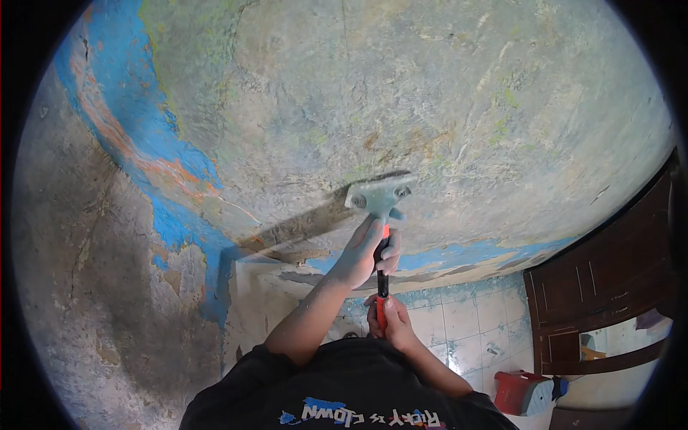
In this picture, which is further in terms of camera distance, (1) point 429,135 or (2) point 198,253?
(2) point 198,253

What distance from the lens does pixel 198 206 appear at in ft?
1.078

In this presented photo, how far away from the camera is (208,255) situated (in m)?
0.471

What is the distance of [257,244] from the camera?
50.2cm

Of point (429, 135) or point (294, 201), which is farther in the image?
point (294, 201)

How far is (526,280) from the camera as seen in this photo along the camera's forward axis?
150.7 centimetres

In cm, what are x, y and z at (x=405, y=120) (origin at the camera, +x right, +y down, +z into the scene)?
(5.8, -10.7, 20.8)

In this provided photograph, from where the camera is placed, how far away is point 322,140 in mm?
228

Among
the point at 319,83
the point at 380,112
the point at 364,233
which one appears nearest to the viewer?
the point at 319,83

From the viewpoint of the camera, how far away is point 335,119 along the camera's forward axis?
0.666ft

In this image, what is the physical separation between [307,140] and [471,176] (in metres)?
0.247

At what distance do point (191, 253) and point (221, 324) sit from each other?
21.7 cm

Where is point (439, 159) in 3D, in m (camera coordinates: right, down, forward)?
(0.119, -0.083, 0.264)

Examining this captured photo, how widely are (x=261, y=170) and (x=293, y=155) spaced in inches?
2.06

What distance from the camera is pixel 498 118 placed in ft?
0.635

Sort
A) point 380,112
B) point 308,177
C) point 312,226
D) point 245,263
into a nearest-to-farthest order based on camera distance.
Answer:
point 380,112 → point 308,177 → point 312,226 → point 245,263

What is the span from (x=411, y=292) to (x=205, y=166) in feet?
5.052

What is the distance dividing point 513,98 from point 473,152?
0.329ft

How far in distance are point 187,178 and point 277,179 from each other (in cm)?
14.2

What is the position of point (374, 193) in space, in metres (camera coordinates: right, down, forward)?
(0.035, -0.040, 0.296)

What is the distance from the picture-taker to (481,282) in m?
1.547

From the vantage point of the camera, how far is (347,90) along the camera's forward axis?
173mm

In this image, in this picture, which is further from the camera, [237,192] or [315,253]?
[315,253]
